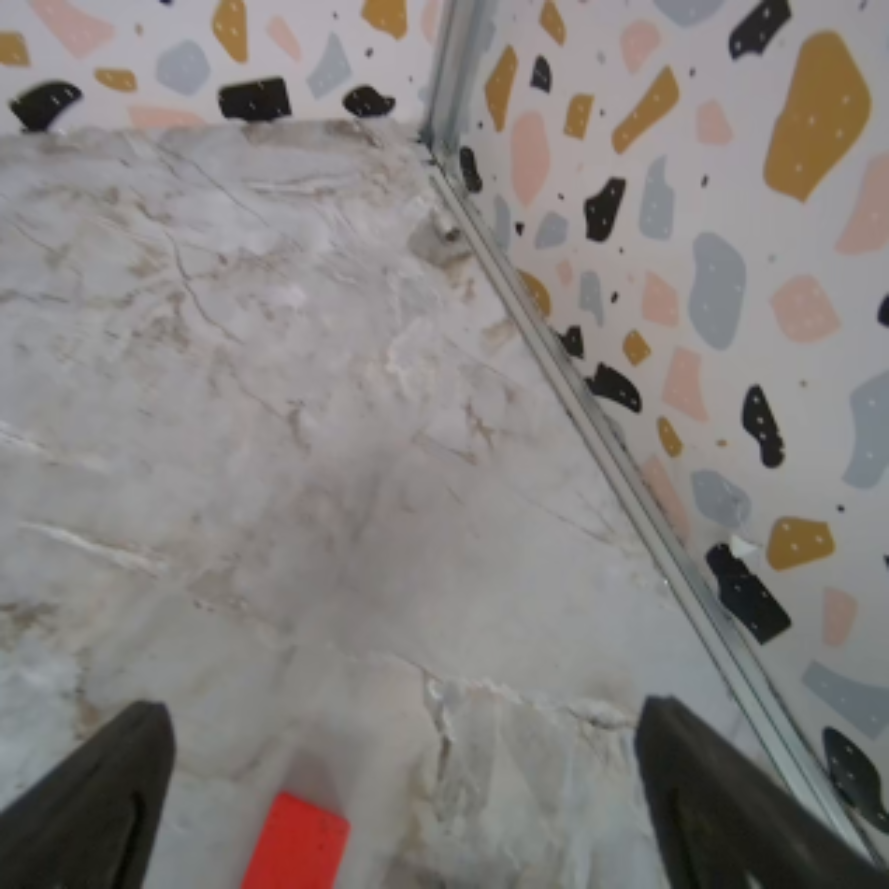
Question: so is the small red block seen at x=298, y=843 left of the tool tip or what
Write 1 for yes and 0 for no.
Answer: 1

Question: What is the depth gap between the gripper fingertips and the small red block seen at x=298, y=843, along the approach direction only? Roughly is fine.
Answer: 3 cm

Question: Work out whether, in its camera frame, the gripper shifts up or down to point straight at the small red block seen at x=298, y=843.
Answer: down

